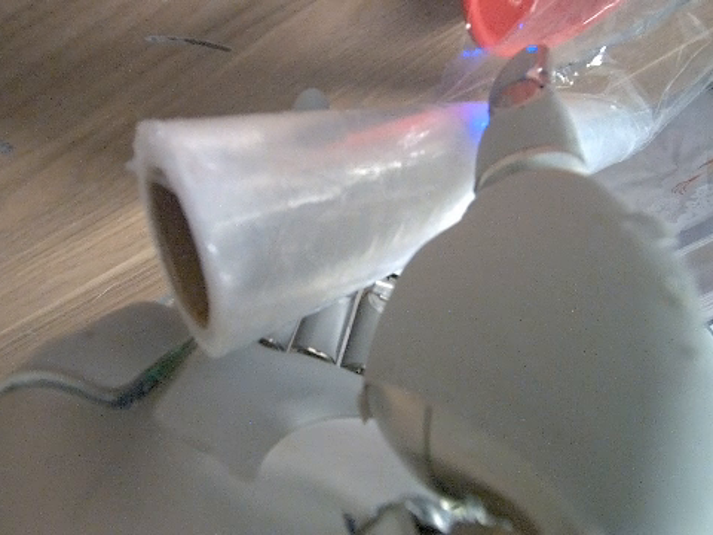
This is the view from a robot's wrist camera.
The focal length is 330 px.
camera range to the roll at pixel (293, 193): 2.8 inches.
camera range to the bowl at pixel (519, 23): 7.0 inches.
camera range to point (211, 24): 5.8 inches.
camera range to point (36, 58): 4.8 inches.
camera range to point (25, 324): 9.8 inches.
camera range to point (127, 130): 6.5 inches.
